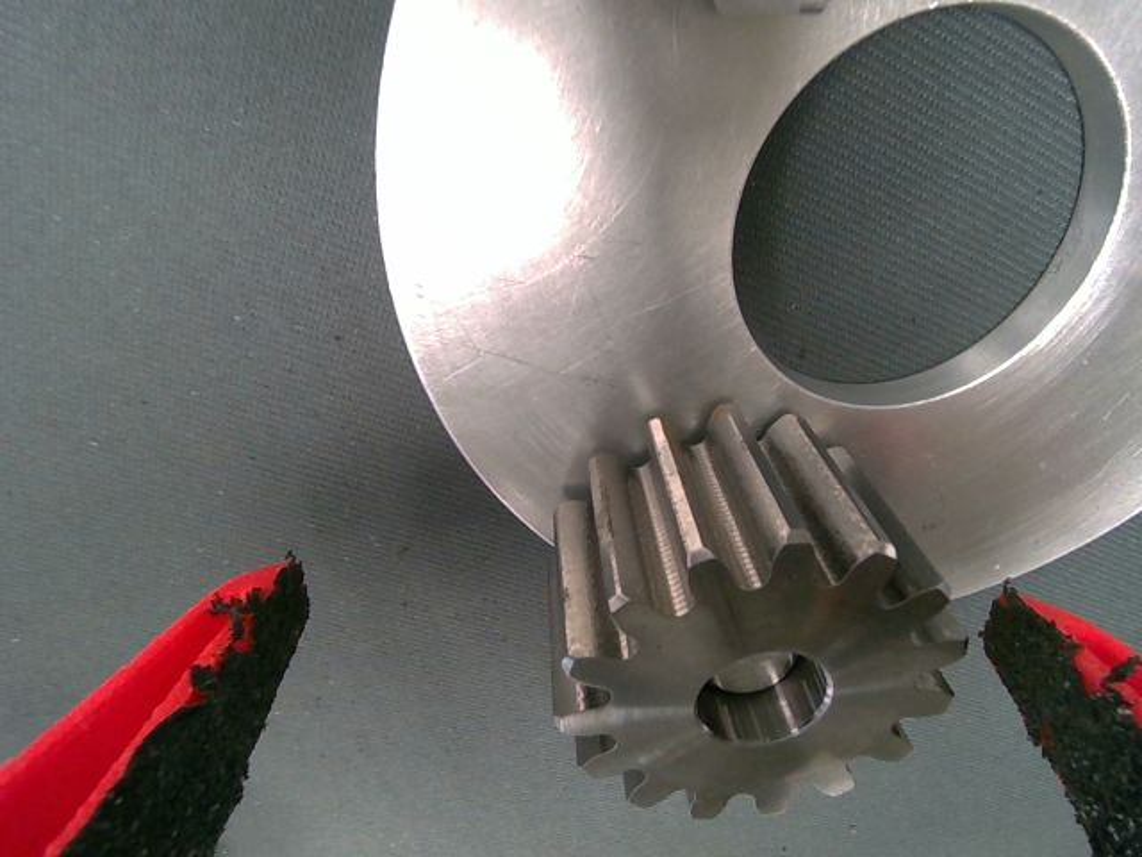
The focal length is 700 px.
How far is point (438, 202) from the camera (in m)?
0.08
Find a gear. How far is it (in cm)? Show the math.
Pixel: (746, 638)
Edge pixels: (559, 727), (889, 517)
Apparent size = √((889 - 559)² + (727 - 517)²) = 391 px
Real size ≈ 4.8 cm
Depth = focal length × real size / apparent size = 700 × 4.8 / 391 = 8.6 cm
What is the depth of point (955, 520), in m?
0.12
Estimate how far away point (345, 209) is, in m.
0.09
